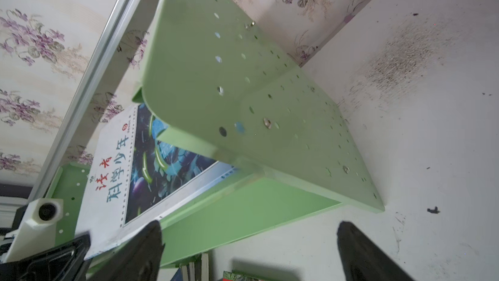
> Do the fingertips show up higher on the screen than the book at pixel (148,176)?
No
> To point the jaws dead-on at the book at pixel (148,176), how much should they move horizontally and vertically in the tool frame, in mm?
Left 103 mm; down 60 mm
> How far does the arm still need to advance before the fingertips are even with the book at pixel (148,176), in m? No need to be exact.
Around 0.10 m
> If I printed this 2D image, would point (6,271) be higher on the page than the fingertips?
No
